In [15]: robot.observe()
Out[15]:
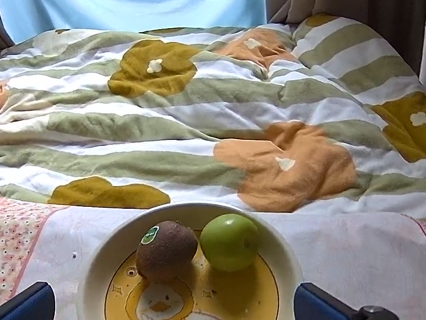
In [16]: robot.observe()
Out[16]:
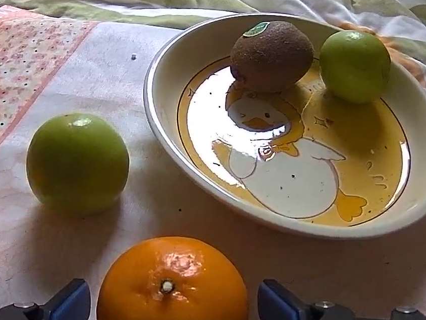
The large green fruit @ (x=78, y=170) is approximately 53 millimeters in width.
